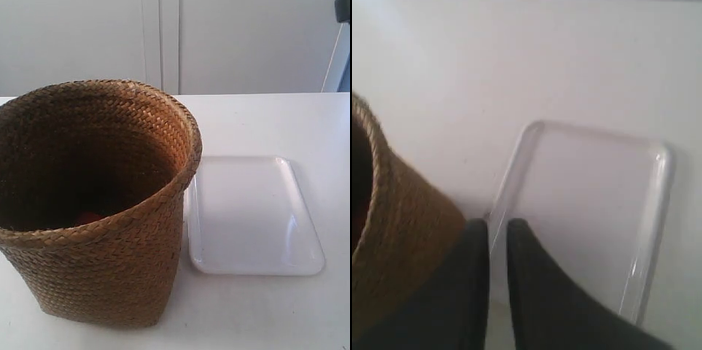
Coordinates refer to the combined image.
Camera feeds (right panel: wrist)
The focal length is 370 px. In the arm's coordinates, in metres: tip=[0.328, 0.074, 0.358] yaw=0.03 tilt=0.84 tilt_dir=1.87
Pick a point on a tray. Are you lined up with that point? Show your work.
Tray: at (589, 200)
Going straight down, the gripper lands at: (567, 309)
Gap right in the picture ≈ 0.037 m
Gap up in the picture ≈ 0.127 m
Picture right, in the arm's axes = (cos(yaw), sin(yaw)) = (cos(0.03), sin(0.03)) = (1.000, 0.030)
Picture up, in the arm's axes = (-sin(yaw), cos(yaw)) = (-0.030, 1.000)
Move = gap right × picture right + gap up × picture up = 0.037 × (1.000, 0.030) + 0.127 × (-0.030, 1.000) = (0.033, 0.128) m
New position = tip + move = (0.328, 0.074) + (0.033, 0.128) = (0.361, 0.202) m
Distance to move = √(0.033² + 0.128²) = 0.132 m
Lined up (within 0.02 m)? 0.132 ≥ 0.02, so no
